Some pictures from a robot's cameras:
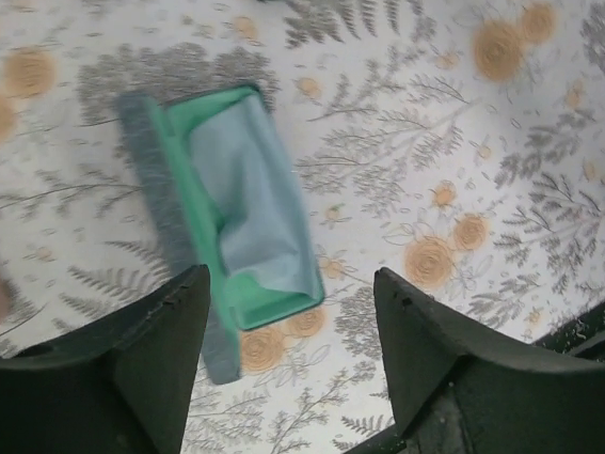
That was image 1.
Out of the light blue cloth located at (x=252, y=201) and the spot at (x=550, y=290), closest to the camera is the light blue cloth located at (x=252, y=201).
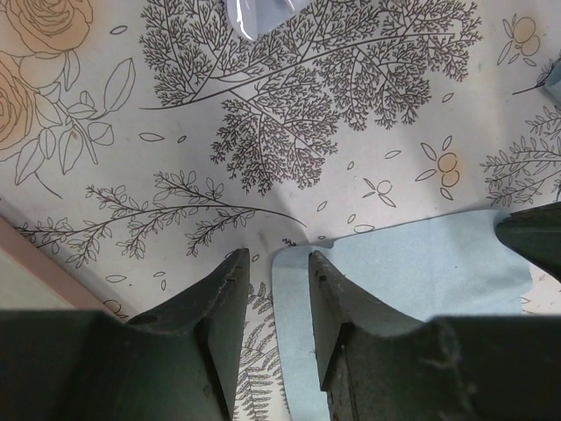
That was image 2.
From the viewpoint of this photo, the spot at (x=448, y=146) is 6.0 inches away.
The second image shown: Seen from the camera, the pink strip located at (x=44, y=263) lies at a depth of 5.2 inches.
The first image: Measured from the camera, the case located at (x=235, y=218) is 11.1 inches away.
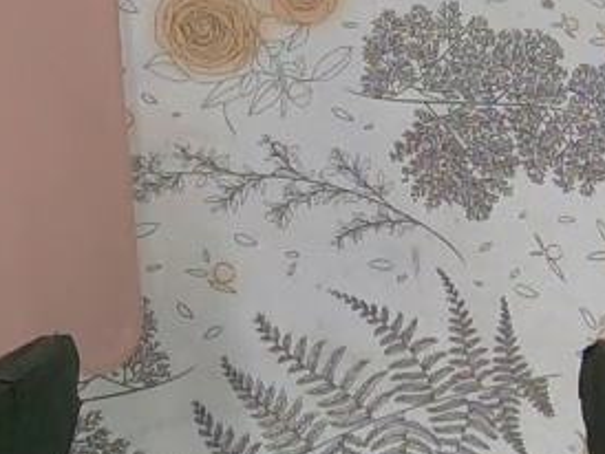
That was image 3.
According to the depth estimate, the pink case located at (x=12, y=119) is 10.6 inches from the camera.
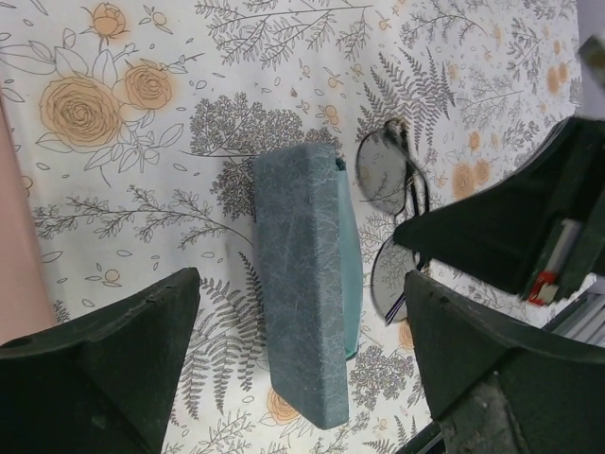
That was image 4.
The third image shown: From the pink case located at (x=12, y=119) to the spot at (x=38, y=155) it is 0.5 inches.
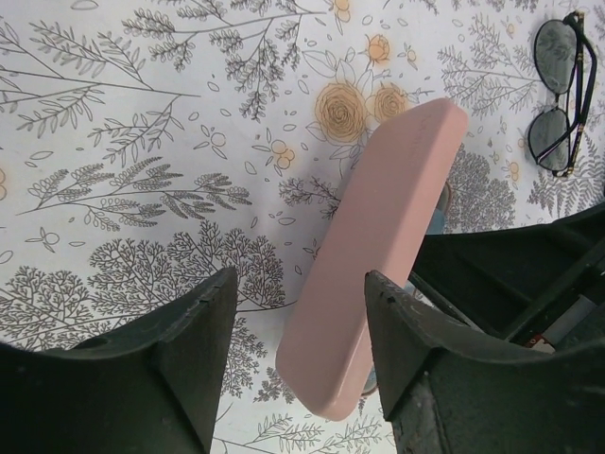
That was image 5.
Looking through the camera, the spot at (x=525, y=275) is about 7.0 inches away.
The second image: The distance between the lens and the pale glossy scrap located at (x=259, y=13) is 4.5 inches.
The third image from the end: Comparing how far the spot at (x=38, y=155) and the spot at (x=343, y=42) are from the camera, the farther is the spot at (x=343, y=42).
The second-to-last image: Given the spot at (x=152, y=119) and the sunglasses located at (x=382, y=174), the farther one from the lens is the sunglasses located at (x=382, y=174).
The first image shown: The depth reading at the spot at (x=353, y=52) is 11.7 inches.
